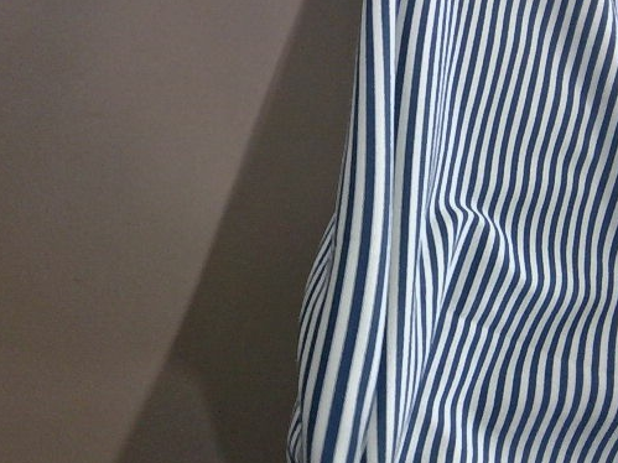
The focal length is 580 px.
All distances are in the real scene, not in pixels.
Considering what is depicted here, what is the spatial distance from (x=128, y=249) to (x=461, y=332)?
13.7cm

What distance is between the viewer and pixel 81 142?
22.9 centimetres

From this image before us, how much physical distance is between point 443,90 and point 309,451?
0.167 m

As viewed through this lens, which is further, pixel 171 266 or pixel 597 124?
pixel 597 124

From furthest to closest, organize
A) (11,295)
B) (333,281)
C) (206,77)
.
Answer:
(206,77) → (11,295) → (333,281)

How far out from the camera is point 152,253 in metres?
0.230

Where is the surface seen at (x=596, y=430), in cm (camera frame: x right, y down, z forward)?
(11.5, 8.0, 23.6)

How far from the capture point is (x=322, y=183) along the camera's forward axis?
0.247 meters

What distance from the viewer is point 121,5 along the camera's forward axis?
239mm

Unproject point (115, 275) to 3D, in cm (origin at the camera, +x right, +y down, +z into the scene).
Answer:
(-7.6, 1.7, 22.6)

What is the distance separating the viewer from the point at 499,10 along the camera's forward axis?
0.854 ft

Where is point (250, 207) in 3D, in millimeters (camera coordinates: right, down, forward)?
(-24, -10, 240)

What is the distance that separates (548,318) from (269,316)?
0.113 m

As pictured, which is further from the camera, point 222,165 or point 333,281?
point 222,165

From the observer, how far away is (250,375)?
0.761 feet

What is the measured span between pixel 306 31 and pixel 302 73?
0.78 inches

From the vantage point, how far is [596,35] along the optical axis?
25.6 centimetres

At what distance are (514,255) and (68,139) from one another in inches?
7.37

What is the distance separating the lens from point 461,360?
0.763 ft

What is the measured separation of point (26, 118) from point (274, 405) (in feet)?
0.499

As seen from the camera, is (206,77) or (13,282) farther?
(206,77)

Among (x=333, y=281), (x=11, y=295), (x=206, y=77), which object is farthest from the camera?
(x=206, y=77)

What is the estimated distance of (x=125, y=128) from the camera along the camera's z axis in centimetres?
23.4
